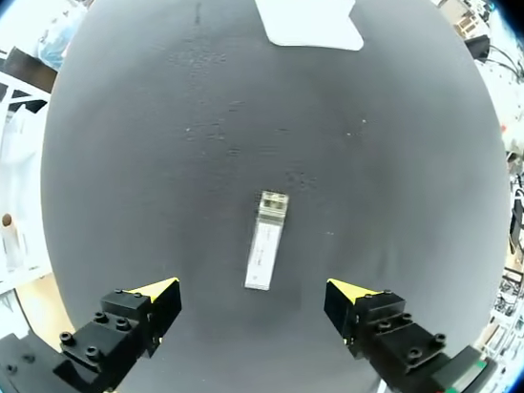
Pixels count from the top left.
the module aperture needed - 1.5 centimetres.
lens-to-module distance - 11.1 centimetres.
